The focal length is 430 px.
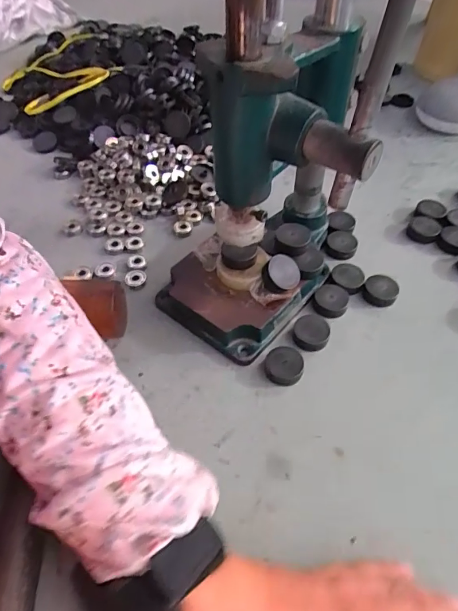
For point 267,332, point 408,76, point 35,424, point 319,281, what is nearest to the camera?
point 35,424

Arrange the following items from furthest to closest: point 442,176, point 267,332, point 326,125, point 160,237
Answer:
point 442,176, point 160,237, point 267,332, point 326,125

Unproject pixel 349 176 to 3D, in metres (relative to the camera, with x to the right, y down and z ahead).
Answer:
(0.079, -0.084, 0.280)

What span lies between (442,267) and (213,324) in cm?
25.9

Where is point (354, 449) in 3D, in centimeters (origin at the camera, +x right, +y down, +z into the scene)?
(9.8, 11.2, 33.3)

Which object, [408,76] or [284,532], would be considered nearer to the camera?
[284,532]

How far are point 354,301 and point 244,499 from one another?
0.705 ft

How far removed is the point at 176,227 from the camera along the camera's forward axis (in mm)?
485

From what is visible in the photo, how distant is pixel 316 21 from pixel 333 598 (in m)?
0.38

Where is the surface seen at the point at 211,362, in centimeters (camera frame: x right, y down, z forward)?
(-1.6, 5.0, 38.3)

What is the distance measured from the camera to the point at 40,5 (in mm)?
810

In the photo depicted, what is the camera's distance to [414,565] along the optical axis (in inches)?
10.98

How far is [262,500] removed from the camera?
31.2 cm

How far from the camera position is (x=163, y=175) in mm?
525

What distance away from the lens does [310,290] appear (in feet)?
1.37

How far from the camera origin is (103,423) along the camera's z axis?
0.24 m

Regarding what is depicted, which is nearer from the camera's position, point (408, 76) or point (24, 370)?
point (24, 370)

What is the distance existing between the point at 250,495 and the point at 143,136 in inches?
17.95

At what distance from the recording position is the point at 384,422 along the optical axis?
0.35 m

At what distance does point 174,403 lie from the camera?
13.95 inches

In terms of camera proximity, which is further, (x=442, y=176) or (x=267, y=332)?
(x=442, y=176)

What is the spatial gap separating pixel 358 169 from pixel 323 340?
159 mm

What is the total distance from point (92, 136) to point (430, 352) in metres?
0.47
